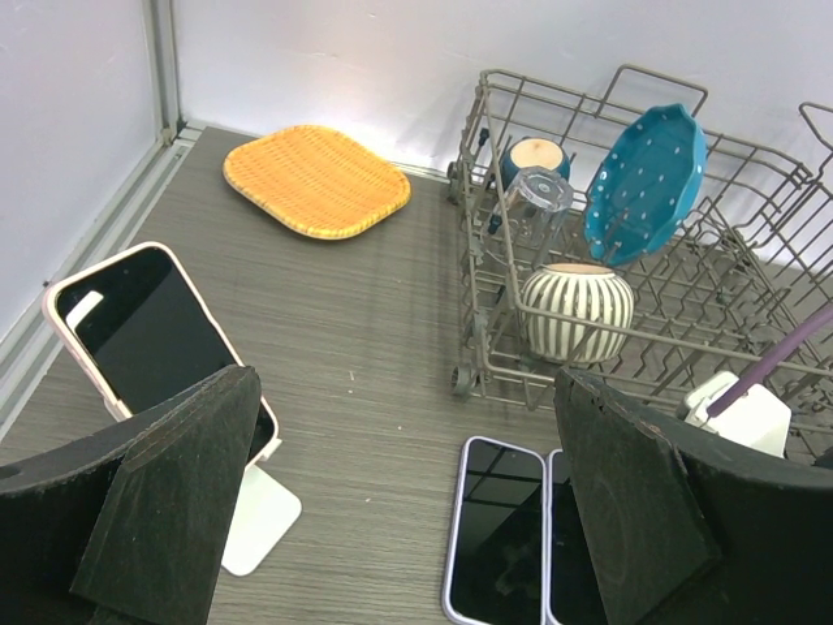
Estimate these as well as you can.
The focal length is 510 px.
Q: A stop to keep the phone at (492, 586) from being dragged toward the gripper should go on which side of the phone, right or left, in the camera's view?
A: left
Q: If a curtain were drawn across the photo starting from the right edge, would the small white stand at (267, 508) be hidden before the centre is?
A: no
